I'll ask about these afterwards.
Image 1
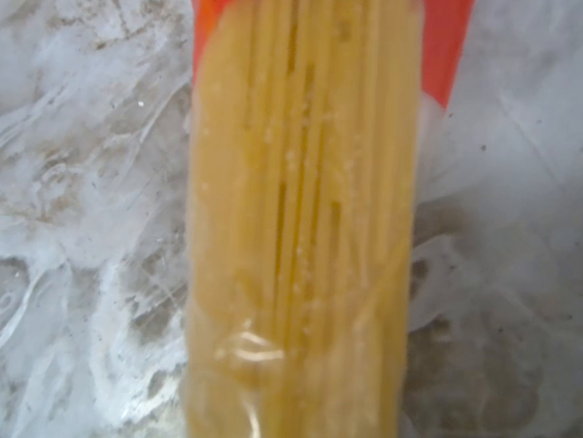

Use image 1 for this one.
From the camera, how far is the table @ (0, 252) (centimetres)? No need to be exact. 12 centimetres
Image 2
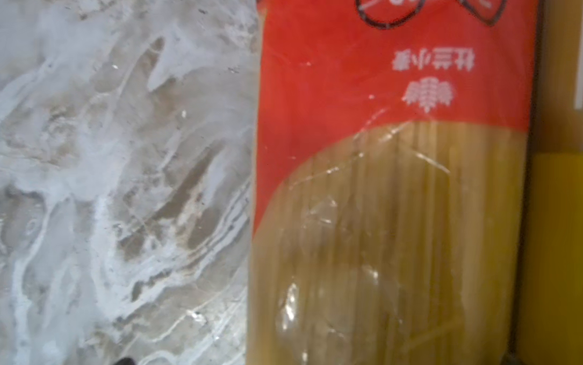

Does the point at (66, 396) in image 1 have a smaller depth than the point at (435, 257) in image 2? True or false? false
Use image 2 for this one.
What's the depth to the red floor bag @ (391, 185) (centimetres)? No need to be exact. 9 centimetres
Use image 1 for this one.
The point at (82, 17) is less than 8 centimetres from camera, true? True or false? false
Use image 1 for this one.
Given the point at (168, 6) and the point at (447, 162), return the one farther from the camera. the point at (168, 6)
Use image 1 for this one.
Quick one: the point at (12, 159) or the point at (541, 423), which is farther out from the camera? the point at (12, 159)
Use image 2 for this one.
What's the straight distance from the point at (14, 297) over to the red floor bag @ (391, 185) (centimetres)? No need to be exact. 20 centimetres
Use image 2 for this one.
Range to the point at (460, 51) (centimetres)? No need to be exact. 8 centimetres
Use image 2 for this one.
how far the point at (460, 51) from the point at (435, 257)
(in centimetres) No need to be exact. 5 centimetres
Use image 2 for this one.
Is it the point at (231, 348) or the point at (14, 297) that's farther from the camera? the point at (14, 297)
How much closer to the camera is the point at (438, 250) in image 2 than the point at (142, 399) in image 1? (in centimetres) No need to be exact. 2 centimetres
